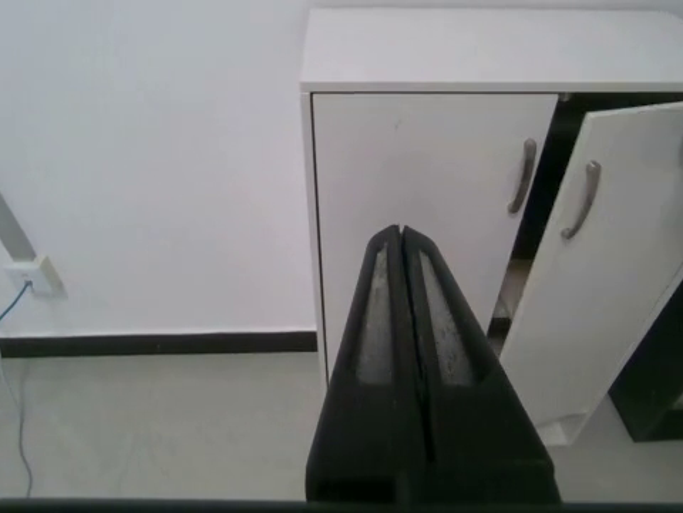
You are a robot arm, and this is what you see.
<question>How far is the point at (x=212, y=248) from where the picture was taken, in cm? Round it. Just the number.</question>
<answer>94</answer>
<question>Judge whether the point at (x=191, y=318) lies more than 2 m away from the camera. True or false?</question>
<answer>false</answer>
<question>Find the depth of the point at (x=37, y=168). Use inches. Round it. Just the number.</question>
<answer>32</answer>
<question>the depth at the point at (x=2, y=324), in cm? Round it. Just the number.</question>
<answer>107</answer>
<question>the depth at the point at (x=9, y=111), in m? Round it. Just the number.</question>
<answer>0.75</answer>
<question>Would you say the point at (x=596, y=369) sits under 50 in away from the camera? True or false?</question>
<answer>true</answer>
